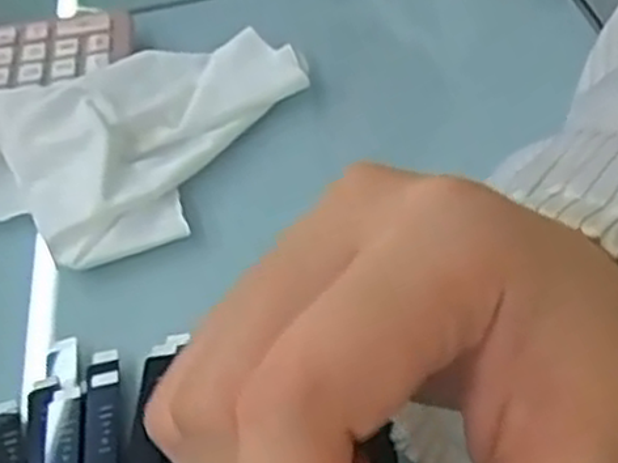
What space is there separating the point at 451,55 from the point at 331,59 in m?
0.139

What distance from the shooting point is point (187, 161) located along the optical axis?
0.385 meters

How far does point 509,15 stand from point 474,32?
42 mm

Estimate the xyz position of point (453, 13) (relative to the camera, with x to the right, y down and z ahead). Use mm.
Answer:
(139, -205, 880)

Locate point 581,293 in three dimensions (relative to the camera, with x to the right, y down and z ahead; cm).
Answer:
(4.9, 1.1, 16.0)

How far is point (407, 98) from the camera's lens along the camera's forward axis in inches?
36.39

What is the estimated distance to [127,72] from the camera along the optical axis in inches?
15.99

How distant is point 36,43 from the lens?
0.457 meters

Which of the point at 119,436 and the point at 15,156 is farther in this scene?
the point at 15,156

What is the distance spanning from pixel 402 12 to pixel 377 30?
1.08 inches

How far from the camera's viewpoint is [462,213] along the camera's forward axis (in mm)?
150

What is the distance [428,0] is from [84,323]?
600 millimetres

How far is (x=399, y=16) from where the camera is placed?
0.846 meters

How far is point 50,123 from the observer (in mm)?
386

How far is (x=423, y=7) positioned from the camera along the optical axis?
2.787ft

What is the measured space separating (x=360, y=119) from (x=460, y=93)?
0.114 meters

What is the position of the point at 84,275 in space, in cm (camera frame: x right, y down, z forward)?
(-8.2, 1.7, 34.7)

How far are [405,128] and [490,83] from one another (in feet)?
0.340

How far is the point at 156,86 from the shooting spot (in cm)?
40.4
